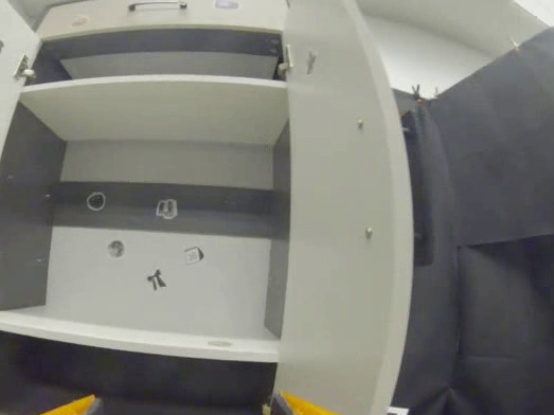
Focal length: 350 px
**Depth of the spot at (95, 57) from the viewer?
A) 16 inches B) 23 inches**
B)

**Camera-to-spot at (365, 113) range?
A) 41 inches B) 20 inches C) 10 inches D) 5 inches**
C)

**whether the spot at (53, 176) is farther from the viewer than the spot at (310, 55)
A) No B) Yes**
B)

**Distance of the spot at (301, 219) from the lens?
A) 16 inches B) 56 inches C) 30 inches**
A)

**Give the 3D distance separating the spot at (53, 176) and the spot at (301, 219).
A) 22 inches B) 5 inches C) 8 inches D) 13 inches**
A)

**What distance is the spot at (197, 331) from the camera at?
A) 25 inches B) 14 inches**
A)

